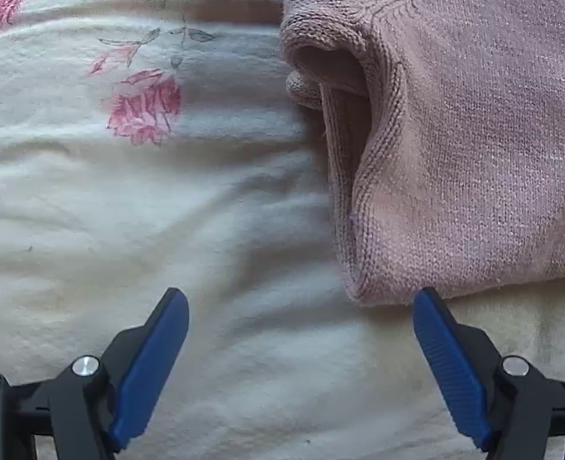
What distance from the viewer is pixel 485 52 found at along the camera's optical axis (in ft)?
0.47

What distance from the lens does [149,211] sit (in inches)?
6.20

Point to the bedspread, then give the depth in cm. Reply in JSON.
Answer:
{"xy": [59, 198], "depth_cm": 14.9}

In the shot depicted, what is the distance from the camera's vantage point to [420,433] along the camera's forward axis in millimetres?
164

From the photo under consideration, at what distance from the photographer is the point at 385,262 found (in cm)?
13.8

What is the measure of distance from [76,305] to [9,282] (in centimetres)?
3.9

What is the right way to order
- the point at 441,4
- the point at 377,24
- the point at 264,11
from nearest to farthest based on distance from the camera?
1. the point at 377,24
2. the point at 441,4
3. the point at 264,11

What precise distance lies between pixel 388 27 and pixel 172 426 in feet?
0.65

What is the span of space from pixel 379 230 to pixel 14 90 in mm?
203

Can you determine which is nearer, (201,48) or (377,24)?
(377,24)

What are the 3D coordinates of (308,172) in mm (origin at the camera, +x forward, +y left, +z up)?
(177, -13, 28)

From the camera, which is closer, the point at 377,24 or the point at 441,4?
the point at 377,24

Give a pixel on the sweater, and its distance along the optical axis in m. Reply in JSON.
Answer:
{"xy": [489, 107], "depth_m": 0.142}

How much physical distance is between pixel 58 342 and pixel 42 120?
0.358 feet

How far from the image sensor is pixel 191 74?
17.1cm

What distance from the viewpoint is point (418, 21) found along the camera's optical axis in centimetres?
14.3

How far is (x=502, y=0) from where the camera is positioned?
5.58 inches

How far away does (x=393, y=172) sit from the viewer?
138 mm

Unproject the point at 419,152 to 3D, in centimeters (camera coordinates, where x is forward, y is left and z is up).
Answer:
(14.3, -5.7, 3.2)
